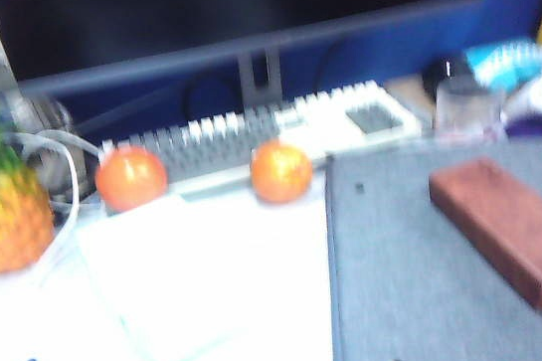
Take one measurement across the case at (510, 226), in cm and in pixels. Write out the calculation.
Real size ~ 7.1 cm
Endpoints: (481, 254), (541, 197)
Size in pixels = sqrt((541 - 481)**2 + (254 - 197)**2) = 83 px
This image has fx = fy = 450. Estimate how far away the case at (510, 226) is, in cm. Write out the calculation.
Distance from the camera = focal length * real size / size in pixels = 450 * 7.1 / 83 = 38.5 cm
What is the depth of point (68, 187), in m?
0.567
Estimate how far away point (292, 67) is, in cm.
71.8
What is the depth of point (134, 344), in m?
0.387
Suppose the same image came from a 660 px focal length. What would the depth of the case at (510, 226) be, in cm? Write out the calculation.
Distance from the camera = focal length * real size / size in pixels = 660 * 7.1 / 83 = 56.5 cm
